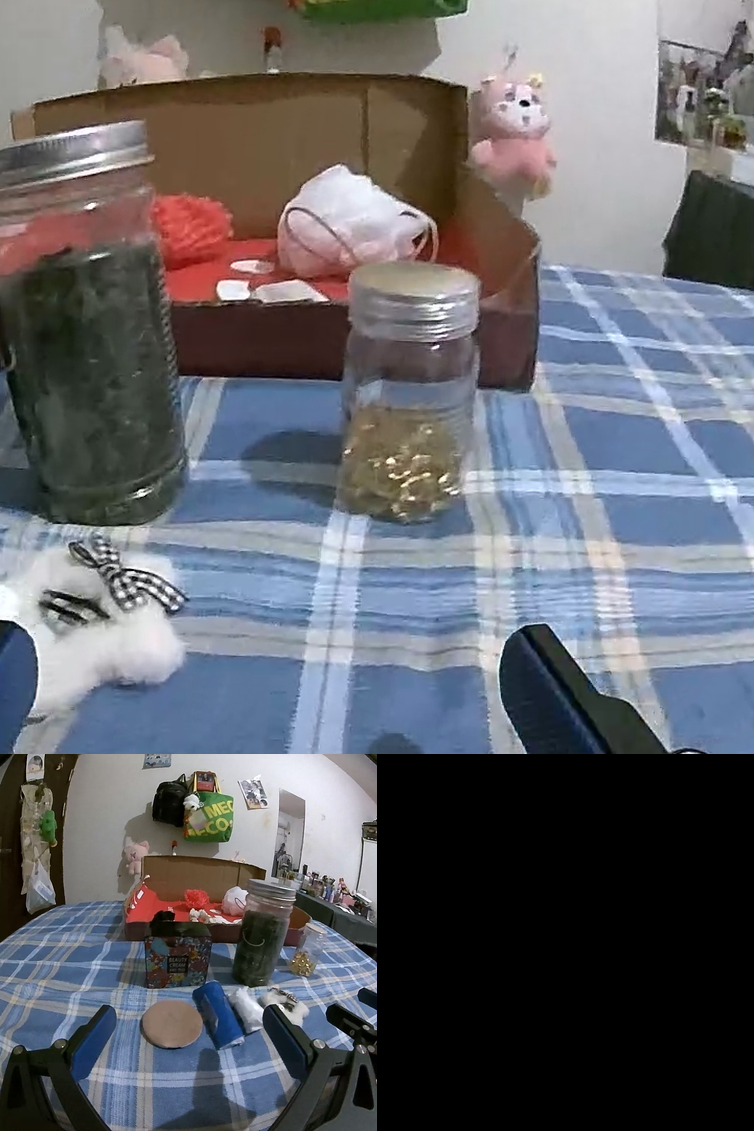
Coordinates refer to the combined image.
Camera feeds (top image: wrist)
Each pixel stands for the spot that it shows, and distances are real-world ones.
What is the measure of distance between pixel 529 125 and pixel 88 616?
49.09 inches

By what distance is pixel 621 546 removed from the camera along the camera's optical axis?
0.663 ft

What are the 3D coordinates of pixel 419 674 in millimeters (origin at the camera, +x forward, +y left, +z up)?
(154, -13, -76)

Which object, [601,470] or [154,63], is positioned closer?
[601,470]

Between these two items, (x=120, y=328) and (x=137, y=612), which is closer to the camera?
(x=137, y=612)

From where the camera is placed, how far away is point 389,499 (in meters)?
0.21

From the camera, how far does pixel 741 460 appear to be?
25.8 centimetres

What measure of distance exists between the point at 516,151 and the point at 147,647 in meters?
1.24

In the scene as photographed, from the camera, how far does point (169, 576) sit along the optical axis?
0.17 m

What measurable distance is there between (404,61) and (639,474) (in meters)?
1.21

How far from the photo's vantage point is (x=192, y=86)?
473 mm

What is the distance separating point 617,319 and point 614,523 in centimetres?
22.7

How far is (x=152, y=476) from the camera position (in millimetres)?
201

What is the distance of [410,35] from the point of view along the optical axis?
3.971 feet

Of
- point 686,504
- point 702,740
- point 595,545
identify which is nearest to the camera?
point 702,740

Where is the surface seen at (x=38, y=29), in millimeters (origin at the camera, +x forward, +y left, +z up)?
(1174, 720, 827)

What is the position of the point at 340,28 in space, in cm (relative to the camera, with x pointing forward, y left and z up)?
(120.5, 4.7, 72.5)

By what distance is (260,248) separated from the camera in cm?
50.3

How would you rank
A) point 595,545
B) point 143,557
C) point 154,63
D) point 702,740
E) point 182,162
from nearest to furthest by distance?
point 702,740, point 143,557, point 595,545, point 182,162, point 154,63

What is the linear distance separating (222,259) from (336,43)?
0.96 metres

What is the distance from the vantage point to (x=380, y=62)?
123.6cm

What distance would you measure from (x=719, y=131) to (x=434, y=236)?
3.768 feet

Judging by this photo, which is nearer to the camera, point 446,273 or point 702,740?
point 702,740
